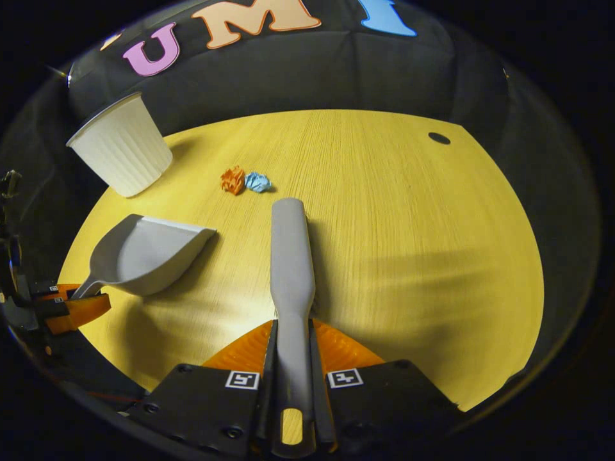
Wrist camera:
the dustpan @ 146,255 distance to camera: 251 mm
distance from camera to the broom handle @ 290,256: 163 mm
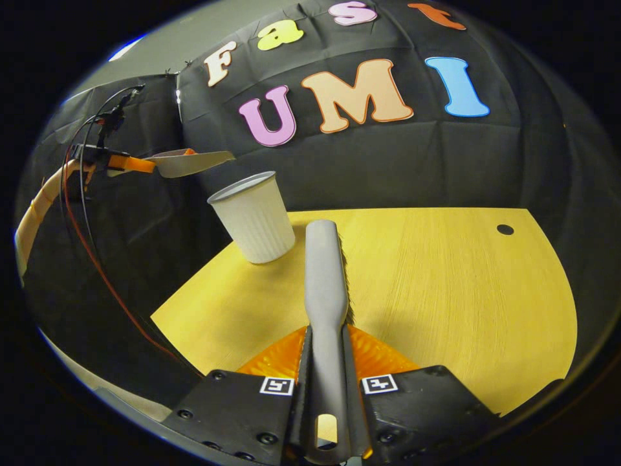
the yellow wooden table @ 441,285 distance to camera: 404 mm
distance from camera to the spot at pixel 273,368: 82 mm
